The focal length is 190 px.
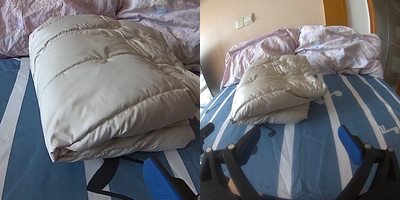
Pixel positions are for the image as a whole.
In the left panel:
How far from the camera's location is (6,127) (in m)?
0.277

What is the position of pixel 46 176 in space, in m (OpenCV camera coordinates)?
(-0.064, 0.096, 0.222)

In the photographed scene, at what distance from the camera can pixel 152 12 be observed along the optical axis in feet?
1.803

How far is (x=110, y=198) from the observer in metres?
0.212

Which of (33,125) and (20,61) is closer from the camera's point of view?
(33,125)

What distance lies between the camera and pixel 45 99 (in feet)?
0.792

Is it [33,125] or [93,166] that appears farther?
[33,125]

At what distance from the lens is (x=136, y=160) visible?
271 millimetres

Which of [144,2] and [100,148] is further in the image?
[144,2]

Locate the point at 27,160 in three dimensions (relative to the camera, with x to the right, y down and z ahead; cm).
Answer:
(-9.4, 8.2, 23.4)

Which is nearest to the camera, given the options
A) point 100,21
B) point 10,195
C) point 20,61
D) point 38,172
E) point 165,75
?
point 10,195

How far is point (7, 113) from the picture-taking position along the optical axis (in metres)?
0.306

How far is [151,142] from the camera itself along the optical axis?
254 millimetres

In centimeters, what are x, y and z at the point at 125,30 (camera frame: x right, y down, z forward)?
(5.3, -13.5, 35.7)

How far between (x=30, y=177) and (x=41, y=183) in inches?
0.61

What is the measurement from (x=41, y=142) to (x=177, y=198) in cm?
22.7

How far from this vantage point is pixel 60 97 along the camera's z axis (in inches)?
9.04

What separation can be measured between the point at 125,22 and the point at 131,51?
0.429 feet

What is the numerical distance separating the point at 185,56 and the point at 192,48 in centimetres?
3.5

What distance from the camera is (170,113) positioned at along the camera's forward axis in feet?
0.798

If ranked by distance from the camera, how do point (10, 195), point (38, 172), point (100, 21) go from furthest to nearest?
point (100, 21) → point (38, 172) → point (10, 195)

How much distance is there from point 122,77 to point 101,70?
0.029 metres

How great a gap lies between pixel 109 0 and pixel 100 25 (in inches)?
9.31
